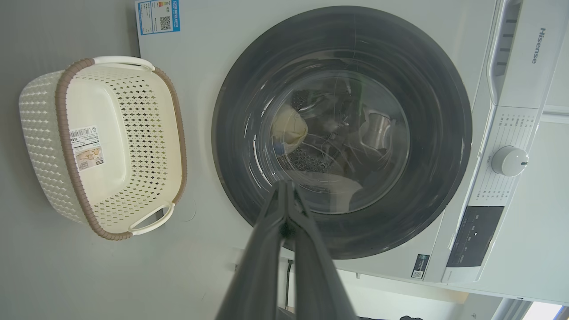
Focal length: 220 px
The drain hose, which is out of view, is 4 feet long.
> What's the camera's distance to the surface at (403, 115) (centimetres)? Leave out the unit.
40.8
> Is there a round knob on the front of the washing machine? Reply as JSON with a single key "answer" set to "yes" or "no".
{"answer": "yes"}
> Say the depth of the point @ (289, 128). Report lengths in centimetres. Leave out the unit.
51.5
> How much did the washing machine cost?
I can't tell the washing machine's price from the photo.
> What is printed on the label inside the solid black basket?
The basket isn't solid black; it is cream-coloured with small holes and a brown rim.
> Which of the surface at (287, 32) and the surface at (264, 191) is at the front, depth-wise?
surface at (287, 32)
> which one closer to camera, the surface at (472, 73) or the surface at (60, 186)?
surface at (60, 186)
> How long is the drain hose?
The drain hose is 4 feet long.
